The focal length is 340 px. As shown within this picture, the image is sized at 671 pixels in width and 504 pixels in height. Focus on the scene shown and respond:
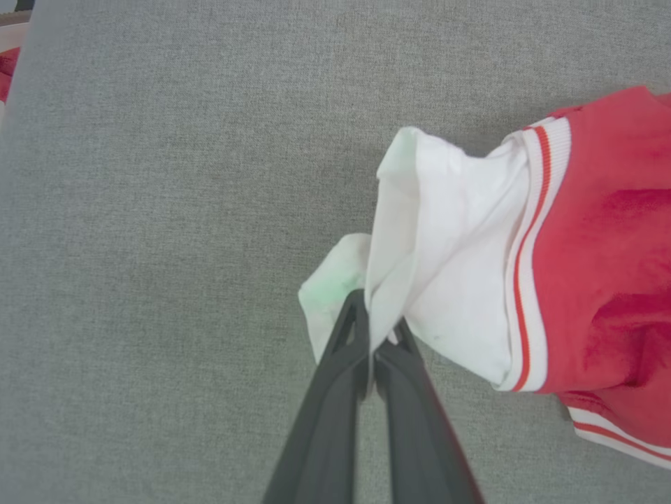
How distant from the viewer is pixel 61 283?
0.645 ft

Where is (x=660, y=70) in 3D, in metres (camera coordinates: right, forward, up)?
(0.194, 0.174, 0.109)

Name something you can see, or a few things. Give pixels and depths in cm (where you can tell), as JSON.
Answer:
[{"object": "garment", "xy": [664, 246], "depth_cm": 13.7}, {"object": "white sleeve", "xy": [448, 266]}]

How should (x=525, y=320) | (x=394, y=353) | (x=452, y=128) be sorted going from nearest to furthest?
(x=394, y=353) < (x=525, y=320) < (x=452, y=128)

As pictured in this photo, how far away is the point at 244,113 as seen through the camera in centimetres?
19.9

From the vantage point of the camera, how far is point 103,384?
187 mm

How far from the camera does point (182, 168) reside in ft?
0.651

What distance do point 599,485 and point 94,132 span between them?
1.121 feet

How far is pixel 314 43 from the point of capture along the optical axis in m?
0.201

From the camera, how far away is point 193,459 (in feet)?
0.596

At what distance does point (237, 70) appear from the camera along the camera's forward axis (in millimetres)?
204

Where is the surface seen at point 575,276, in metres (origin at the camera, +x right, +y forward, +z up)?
(0.104, 0.138, -0.011)

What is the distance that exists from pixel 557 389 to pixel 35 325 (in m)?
0.263

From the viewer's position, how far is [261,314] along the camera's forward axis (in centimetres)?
18.3

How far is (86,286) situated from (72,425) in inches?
2.78

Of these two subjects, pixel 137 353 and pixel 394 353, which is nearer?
pixel 394 353

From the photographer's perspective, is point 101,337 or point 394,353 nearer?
point 394,353

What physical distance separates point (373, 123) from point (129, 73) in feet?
0.480
